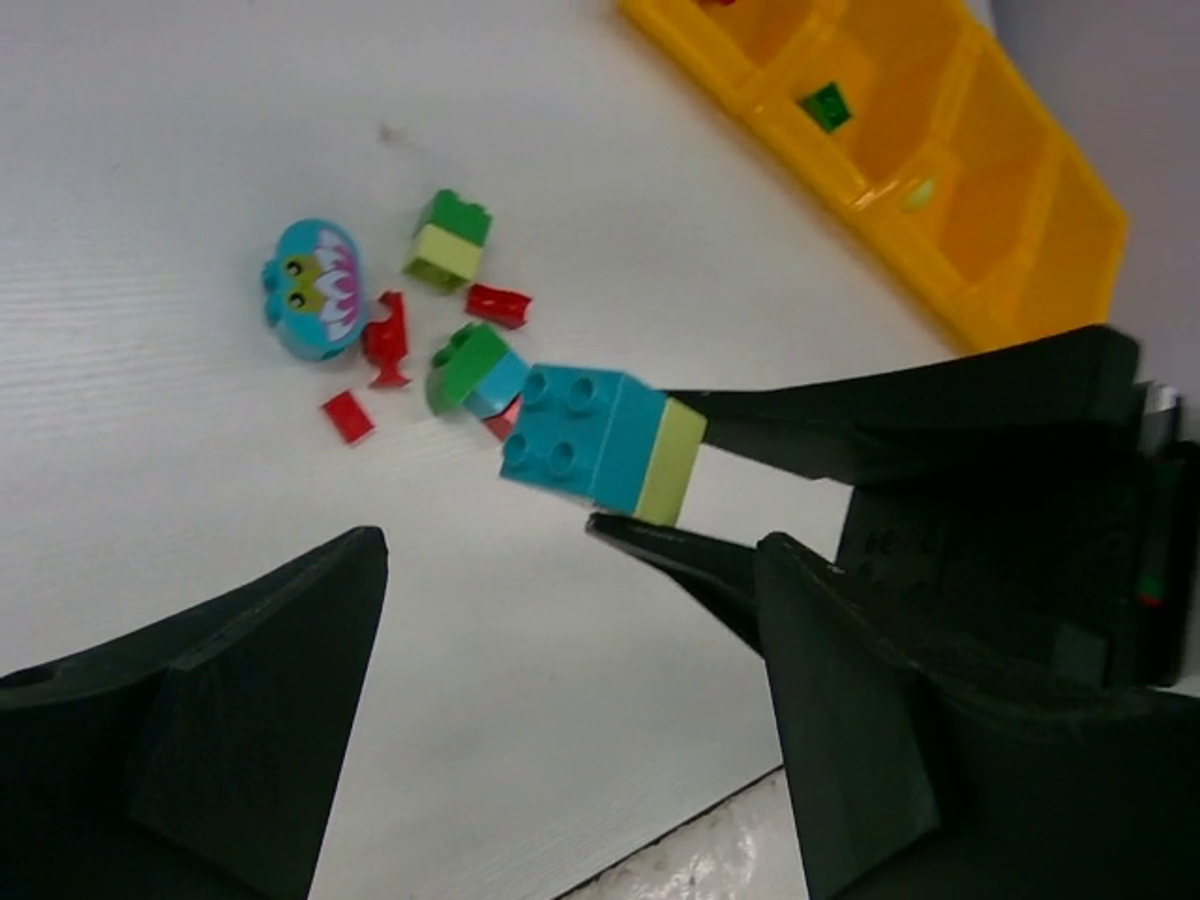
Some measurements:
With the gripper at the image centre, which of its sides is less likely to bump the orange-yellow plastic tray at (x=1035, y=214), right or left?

left

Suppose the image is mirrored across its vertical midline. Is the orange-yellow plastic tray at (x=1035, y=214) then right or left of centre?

left

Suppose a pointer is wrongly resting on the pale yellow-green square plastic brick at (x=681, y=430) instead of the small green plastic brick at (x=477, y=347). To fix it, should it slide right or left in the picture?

left

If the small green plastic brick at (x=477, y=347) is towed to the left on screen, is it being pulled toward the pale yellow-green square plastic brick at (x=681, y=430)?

no

